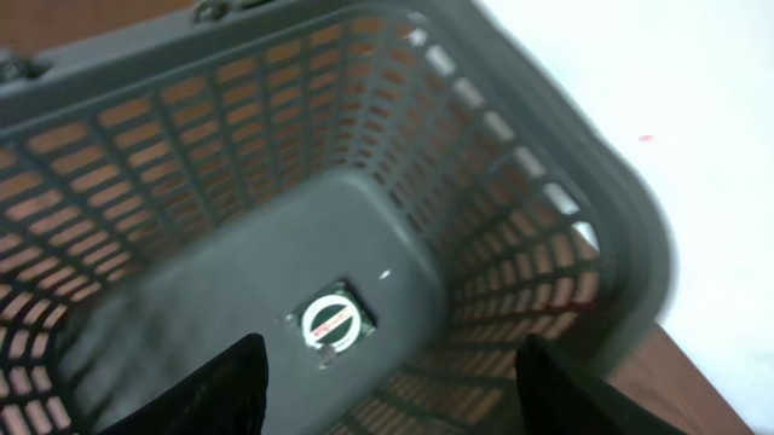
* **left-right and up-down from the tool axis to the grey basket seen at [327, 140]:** left 6.5 centimeters; down 3.5 centimeters
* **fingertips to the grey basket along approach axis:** 33.2 centimeters
